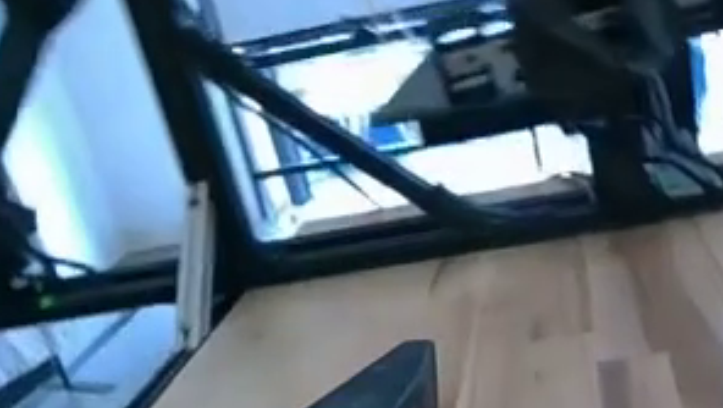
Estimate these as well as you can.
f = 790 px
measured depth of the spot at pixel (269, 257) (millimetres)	759
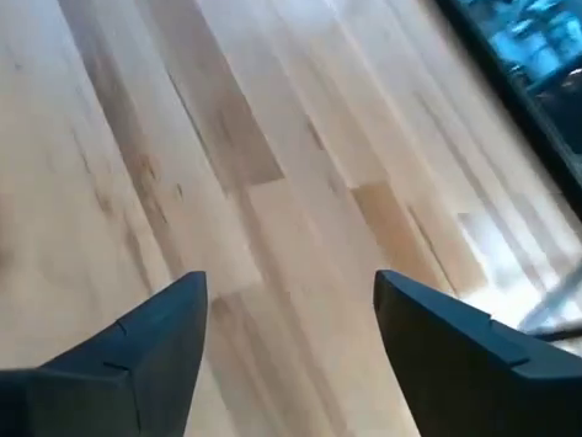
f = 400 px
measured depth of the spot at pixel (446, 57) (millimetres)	416
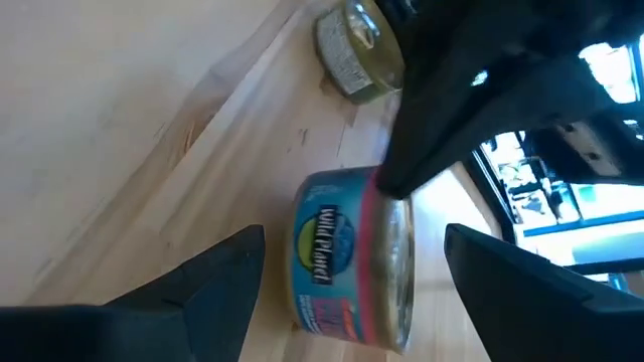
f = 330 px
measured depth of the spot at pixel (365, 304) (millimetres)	118
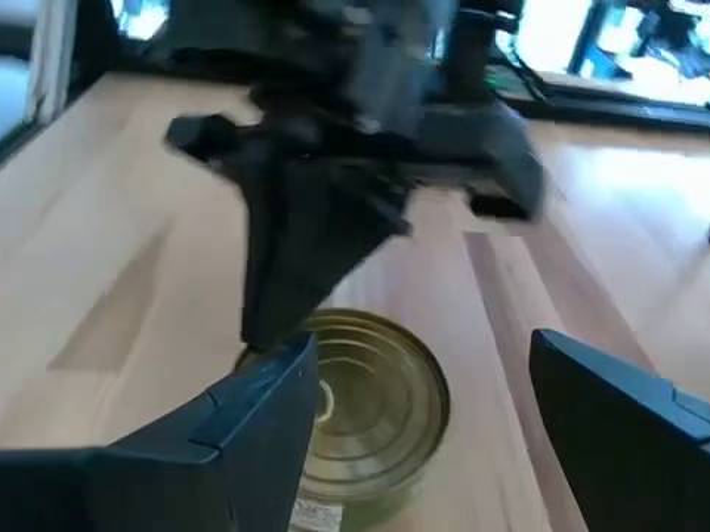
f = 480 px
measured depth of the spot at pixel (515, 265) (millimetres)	310
